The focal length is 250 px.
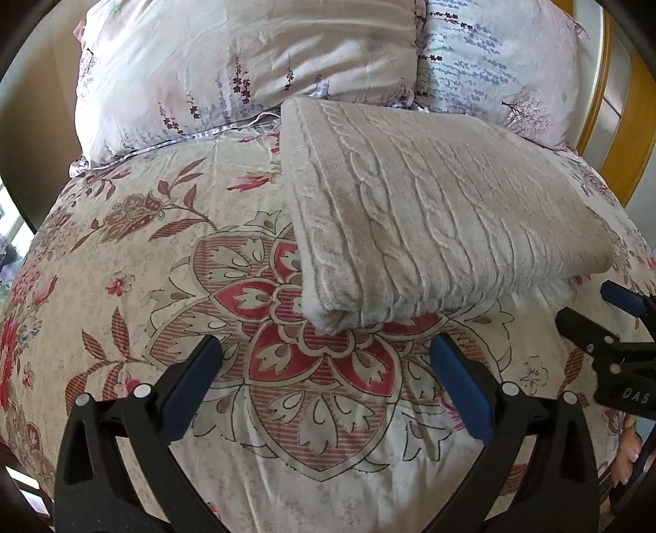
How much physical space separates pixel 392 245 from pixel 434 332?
5.1 centimetres

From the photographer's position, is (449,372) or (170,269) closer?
(449,372)

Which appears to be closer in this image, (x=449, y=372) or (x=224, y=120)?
(x=449, y=372)

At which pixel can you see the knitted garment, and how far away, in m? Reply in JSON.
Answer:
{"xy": [431, 221], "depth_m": 0.104}

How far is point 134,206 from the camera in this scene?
0.18 meters

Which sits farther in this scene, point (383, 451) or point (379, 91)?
point (379, 91)

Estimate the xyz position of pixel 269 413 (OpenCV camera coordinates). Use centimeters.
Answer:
(-2.4, 6.1, 9.1)

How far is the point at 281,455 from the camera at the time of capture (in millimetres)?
79

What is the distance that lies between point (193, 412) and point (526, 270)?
0.533 feet

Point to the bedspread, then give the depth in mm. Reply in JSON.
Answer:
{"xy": [135, 262], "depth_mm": 142}

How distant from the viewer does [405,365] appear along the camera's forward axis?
0.341 ft

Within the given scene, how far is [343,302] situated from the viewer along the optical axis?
0.09m

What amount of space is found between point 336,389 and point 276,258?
0.258ft

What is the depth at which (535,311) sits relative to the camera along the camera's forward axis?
11.4 centimetres

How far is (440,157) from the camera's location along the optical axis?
12.3cm

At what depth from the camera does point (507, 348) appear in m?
0.10

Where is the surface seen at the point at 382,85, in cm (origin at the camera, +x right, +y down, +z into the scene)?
(6.8, -22.3, 24.3)

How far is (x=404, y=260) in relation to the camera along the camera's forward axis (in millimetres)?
98

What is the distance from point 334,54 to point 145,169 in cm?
26.2
